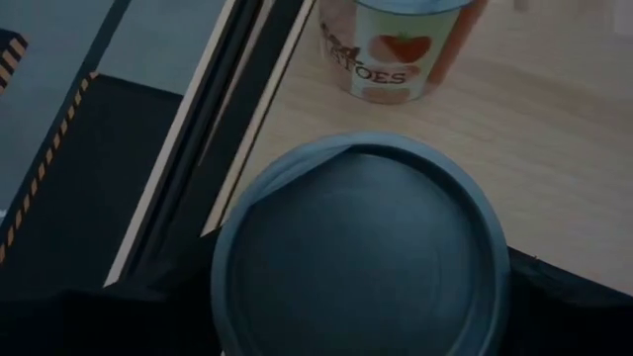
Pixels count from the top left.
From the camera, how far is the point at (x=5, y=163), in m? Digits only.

1.235

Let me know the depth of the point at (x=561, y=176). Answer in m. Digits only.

0.132

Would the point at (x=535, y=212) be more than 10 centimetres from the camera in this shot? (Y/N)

Y

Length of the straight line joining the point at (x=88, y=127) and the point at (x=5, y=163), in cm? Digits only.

35.6

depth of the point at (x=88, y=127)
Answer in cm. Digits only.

123.1

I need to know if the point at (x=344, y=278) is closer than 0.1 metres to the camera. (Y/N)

Y

